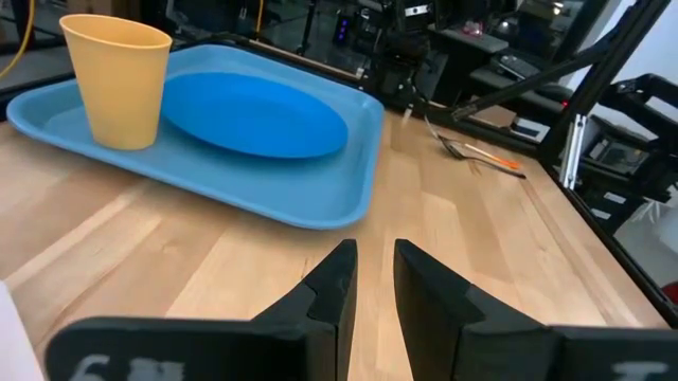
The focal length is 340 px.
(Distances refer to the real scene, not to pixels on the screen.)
For the log: distance between the spot at (47, 303) and the spot at (303, 182)? Tell me briefly.
Close to 24.8 centimeters.
Estimate how far from the lens the spot at (379, 91) is. Answer in a sentence.
Its depth is about 69.6 centimeters.
Check: the spot at (214, 168) nearer than 60 centimeters to camera? Write 1 for yes and 0 for no.
1
